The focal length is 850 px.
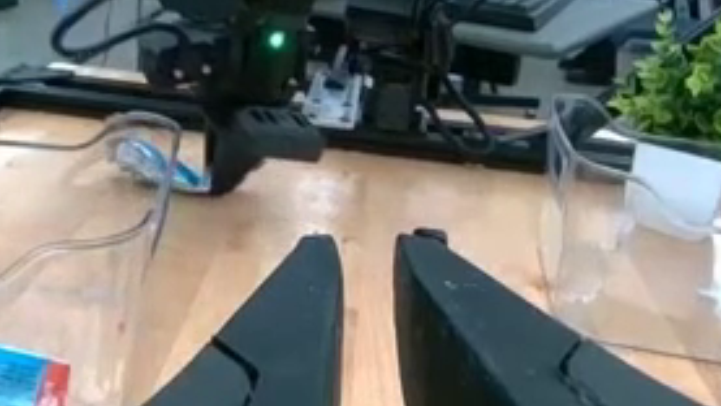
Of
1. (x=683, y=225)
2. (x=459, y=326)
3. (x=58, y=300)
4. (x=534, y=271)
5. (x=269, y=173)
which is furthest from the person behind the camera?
(x=269, y=173)

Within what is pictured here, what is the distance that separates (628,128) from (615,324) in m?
0.202

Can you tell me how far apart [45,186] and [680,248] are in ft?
1.422

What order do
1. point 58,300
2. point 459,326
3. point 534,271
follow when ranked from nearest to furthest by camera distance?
point 459,326
point 58,300
point 534,271

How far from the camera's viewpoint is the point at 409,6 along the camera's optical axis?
705 mm

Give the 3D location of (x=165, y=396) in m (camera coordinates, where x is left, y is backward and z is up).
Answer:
(0.015, -0.066, -0.015)

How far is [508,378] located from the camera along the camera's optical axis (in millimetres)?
70

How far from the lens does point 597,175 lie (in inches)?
19.82

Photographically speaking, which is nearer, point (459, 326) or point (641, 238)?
point (459, 326)

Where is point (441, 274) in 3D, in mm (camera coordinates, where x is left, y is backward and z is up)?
(-8, -93, -7)

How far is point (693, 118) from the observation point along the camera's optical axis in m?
0.647

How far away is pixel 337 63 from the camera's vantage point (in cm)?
83.8

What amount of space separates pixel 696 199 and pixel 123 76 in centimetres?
55.2

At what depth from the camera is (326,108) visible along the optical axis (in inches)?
31.83

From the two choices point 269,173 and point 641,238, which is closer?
point 641,238

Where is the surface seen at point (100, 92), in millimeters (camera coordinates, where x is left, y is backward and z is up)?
(260, -816, 110)

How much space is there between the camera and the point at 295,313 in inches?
3.20

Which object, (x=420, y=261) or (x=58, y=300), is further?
(x=58, y=300)

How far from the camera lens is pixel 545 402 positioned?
0.217 ft

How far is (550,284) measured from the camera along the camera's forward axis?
568 millimetres

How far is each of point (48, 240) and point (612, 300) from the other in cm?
35.2

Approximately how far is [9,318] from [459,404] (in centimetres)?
31.3
